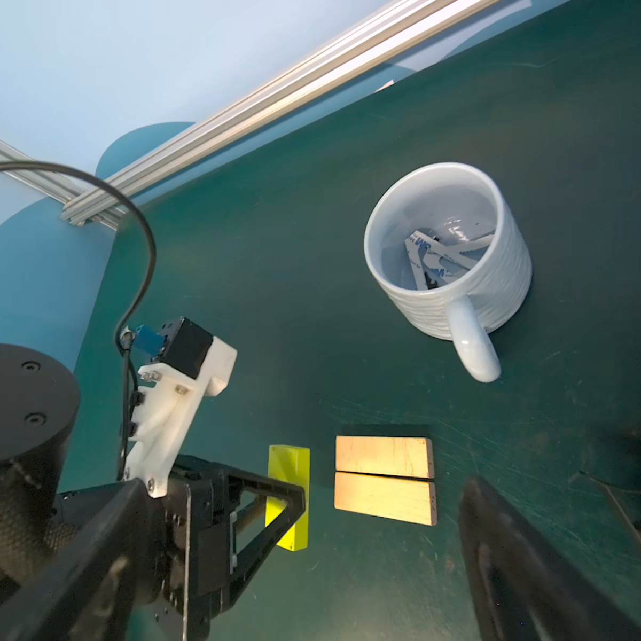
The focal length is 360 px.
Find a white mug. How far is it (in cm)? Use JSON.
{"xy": [445, 196], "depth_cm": 26.6}
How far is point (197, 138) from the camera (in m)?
0.49
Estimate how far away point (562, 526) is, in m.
0.21
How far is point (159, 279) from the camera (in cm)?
59.2
